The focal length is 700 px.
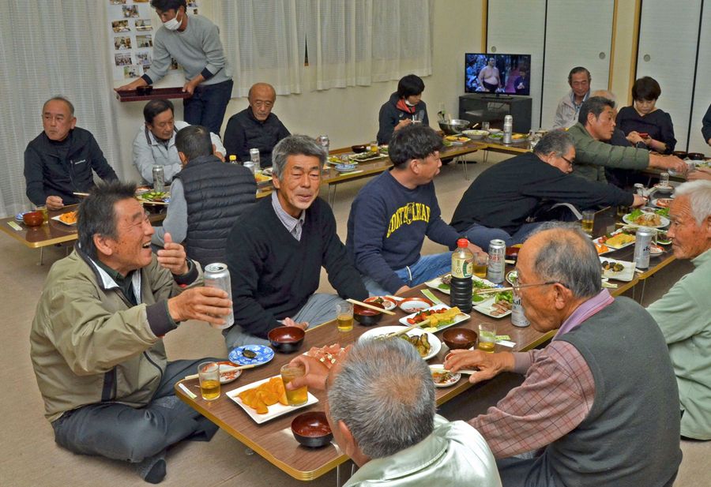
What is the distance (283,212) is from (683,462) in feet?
7.05

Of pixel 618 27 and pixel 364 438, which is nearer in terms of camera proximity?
pixel 364 438

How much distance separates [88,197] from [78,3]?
4640 millimetres

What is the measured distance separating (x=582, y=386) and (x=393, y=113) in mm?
5840

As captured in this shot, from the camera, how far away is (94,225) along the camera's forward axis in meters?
2.79

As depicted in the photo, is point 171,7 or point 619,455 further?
point 171,7

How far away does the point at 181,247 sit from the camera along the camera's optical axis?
10.0ft

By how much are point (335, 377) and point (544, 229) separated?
101 centimetres

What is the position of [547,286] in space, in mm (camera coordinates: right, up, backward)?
(604, -135, -2199)

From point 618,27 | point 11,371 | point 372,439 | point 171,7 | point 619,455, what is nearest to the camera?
point 372,439

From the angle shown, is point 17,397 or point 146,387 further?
point 17,397

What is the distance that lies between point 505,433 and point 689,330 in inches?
44.1

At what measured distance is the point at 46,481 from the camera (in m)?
3.07

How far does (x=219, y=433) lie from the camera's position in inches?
133

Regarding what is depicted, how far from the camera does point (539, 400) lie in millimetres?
2088

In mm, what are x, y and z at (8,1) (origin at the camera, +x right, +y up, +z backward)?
(-3145, 2189, -6312)

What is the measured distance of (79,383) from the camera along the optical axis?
2.89m

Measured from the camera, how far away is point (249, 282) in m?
3.33

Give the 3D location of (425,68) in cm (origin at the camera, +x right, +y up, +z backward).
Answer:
(100, 250, -993)

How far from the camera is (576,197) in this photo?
15.2ft

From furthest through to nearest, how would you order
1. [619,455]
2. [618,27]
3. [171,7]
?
[618,27] → [171,7] → [619,455]

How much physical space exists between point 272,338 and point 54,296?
2.80ft

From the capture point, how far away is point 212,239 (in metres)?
4.39
